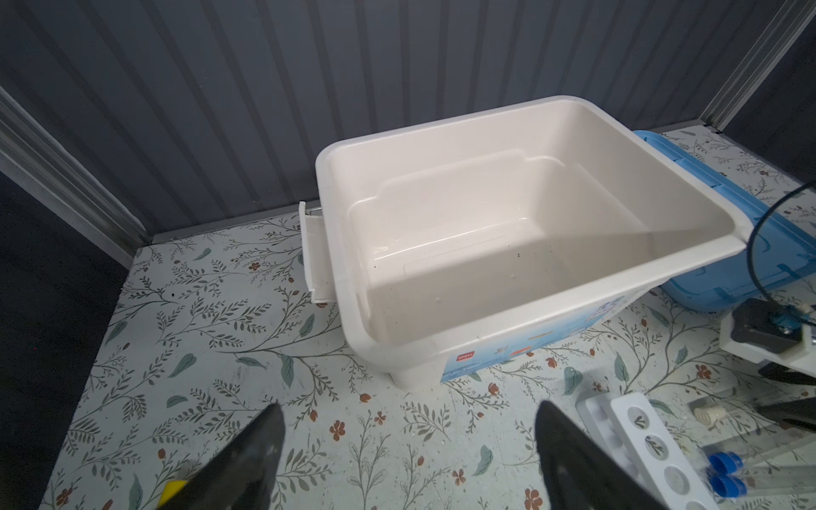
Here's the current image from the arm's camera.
**On which side of the blue cap at (726, 463), right or left as the camera sees it, should a brace go so it doesn't tip when the gripper pushes it sideways?
a: left
b: right**
b

**A hand reaching in from which edge of the photo is less likely to knock the blue cap at (726, 463), right or left?
a: right
b: left**
b

